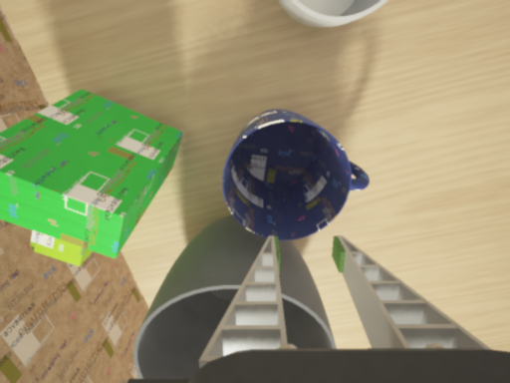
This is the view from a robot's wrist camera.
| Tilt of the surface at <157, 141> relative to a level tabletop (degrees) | 75 degrees |
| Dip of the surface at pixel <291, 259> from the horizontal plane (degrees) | 86 degrees |
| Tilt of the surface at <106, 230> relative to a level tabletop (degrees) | 15 degrees |
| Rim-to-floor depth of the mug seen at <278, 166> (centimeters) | 11 cm |
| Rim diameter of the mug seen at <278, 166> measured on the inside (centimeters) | 9 cm |
